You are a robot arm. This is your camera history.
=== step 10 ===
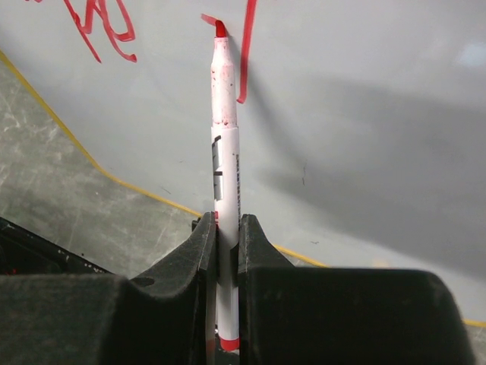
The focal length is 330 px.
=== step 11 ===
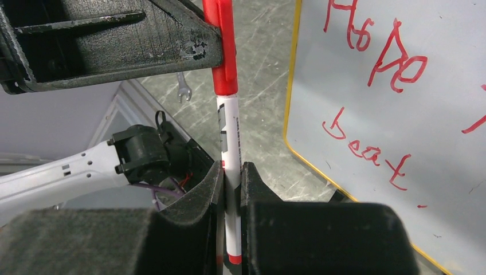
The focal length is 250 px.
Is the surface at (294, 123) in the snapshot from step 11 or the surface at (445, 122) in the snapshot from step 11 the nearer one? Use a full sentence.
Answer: When the surface at (294, 123) in the snapshot from step 11 and the surface at (445, 122) in the snapshot from step 11 are compared by distance to the camera, the closer is the surface at (445, 122) in the snapshot from step 11.
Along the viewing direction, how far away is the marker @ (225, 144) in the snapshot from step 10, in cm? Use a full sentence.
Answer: The marker @ (225, 144) in the snapshot from step 10 lies at roughly 12 centimetres from the camera.
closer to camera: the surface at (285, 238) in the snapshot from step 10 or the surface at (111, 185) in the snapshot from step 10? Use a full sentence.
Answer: Between the surface at (285, 238) in the snapshot from step 10 and the surface at (111, 185) in the snapshot from step 10, the one that comes first in depth is the surface at (285, 238) in the snapshot from step 10.
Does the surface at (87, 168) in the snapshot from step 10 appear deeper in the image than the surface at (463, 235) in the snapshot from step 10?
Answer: yes
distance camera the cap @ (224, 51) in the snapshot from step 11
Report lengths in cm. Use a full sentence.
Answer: In camera coordinates, the cap @ (224, 51) in the snapshot from step 11 has a depth of 11 centimetres.
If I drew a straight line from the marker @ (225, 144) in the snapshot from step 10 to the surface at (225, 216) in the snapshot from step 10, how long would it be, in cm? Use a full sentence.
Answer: Taking depth into account, the marker @ (225, 144) in the snapshot from step 10 and the surface at (225, 216) in the snapshot from step 10 are 3 centimetres apart.
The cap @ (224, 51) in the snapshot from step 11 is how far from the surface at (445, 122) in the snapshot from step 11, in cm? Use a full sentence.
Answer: A string stretched from the surface at (445, 122) in the snapshot from step 11 to the cap @ (224, 51) in the snapshot from step 11 would measure 17 centimetres.
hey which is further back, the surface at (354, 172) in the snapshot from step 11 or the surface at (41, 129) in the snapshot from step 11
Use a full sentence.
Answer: Looking at the surface at (354, 172) in the snapshot from step 11 and the surface at (41, 129) in the snapshot from step 11, the one further back is the surface at (41, 129) in the snapshot from step 11.
